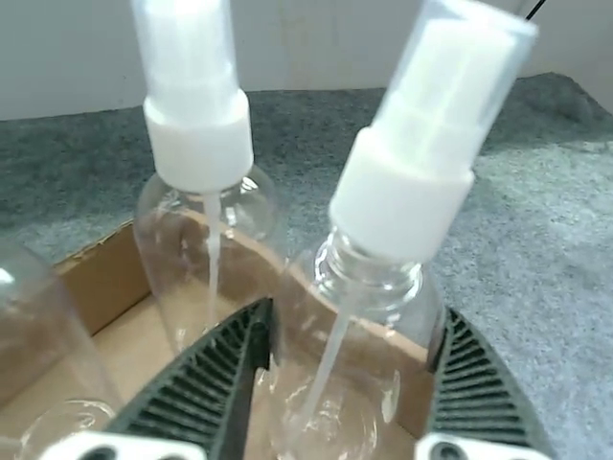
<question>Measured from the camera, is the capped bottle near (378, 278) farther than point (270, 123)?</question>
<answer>no</answer>
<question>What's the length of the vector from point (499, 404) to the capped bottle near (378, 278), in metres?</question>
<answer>0.033</answer>
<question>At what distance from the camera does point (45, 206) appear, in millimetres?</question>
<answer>236</answer>
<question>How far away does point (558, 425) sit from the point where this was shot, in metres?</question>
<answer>0.177</answer>
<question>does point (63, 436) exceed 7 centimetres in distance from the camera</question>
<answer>yes</answer>
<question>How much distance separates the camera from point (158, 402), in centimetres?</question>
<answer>8.1</answer>
